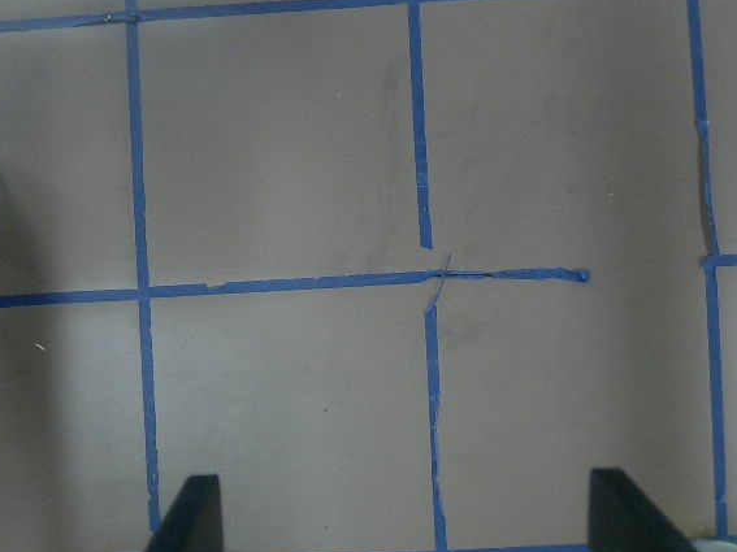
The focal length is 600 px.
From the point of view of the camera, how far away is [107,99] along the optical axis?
20.12 inches

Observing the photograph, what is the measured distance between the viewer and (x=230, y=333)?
516mm

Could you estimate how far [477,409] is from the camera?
0.52 metres

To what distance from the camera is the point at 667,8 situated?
1.678 ft

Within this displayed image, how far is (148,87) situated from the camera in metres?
0.51

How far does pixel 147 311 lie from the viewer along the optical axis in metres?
0.52

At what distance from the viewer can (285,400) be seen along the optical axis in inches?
20.39

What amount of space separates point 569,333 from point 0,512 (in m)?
0.52

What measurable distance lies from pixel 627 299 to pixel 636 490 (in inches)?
16.39

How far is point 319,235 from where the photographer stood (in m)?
0.52

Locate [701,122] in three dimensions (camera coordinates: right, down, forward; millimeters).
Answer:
(281, -130, 514)

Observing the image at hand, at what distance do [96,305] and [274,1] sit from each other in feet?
0.99

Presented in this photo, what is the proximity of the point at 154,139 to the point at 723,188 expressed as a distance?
0.49 meters

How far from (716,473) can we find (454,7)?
45.6cm

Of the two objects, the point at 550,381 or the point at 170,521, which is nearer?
the point at 170,521

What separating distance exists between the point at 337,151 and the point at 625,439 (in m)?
0.35

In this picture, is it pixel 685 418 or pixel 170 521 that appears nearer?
pixel 170 521

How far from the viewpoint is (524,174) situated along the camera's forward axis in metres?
0.51

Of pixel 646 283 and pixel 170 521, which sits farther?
pixel 646 283

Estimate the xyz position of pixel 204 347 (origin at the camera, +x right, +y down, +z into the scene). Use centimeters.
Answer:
(-14.1, 6.1, 51.7)

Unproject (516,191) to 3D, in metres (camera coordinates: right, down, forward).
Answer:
(0.126, -0.072, 0.514)
